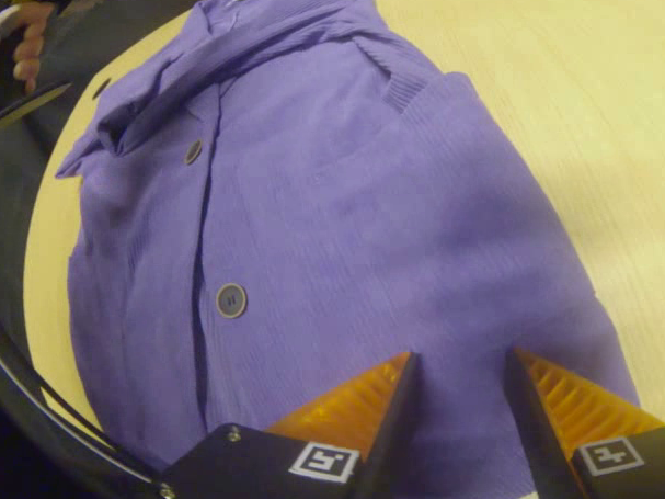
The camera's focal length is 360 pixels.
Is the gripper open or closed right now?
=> The gripper is open.
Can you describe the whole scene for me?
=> A purple, ribbed garment with dark round buttons is laid out on a light wood-coloured table, with part of it folded over at the top. Two orange and black gripper fingers with black-and-white square markers reach in from the bottom of the view. The left edge is dark, and part of someone's hand can be seen in the top left corner.
Compared with the garment at (329, 214), is the surface at (645, 287) farther from the camera? Return a boolean.
=> False
What is the distance between the camera and the surface at (489, 30)?
=> 17.9cm
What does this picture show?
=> A purple corduroy garment with round buttons lies on a pale wooden surface in front of a gripper with orange and black fingers.
